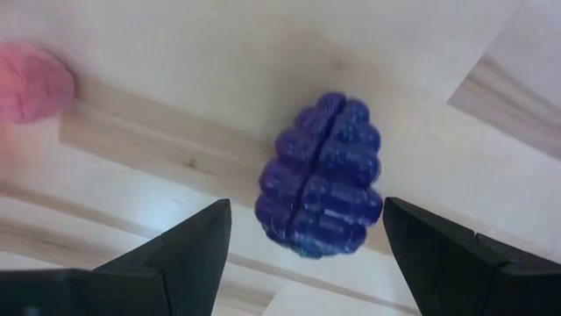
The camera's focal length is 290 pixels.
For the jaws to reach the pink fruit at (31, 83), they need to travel 9.7 cm to the left, 4.6 cm up and 0.4 cm forward.
